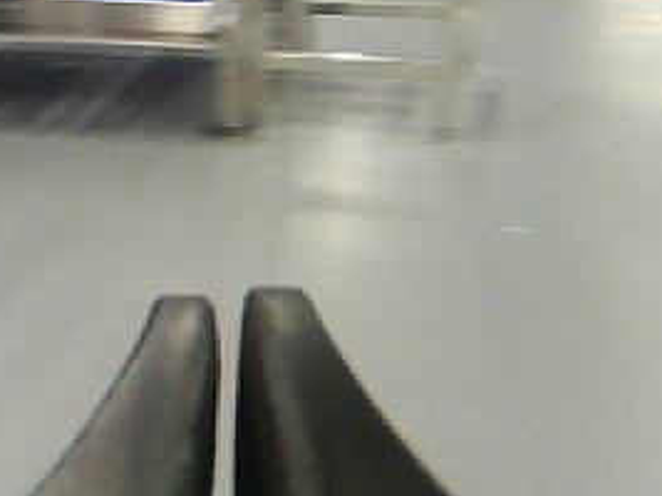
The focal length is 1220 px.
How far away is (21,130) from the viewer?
9.635 feet

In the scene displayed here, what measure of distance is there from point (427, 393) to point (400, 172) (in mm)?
912

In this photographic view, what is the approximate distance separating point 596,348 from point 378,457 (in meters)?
2.000

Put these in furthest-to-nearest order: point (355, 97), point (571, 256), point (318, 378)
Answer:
point (355, 97)
point (571, 256)
point (318, 378)

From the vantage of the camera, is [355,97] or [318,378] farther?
[355,97]

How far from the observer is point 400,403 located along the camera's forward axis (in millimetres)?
1876

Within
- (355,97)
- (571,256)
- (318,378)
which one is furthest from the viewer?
(355,97)

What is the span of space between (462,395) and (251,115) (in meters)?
1.265

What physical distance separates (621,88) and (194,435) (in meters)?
3.332

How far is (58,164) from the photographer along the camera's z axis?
8.953 feet

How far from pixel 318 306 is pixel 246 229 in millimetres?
345

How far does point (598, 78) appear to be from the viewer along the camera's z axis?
3.367 meters

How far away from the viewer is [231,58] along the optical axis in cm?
286.4

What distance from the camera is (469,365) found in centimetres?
198.2

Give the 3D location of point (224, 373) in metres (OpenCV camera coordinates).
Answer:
(-0.009, 0.010, 0.100)

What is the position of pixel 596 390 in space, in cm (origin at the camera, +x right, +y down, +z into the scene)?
(39.4, 20.6, 192.0)

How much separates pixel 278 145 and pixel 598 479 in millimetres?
1356

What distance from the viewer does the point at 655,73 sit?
3.420 m

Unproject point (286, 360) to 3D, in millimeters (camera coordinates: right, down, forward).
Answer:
(-4, 9, 102)

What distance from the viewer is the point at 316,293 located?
2.188 meters

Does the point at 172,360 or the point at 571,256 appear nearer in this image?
the point at 172,360

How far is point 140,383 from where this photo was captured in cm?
9.8
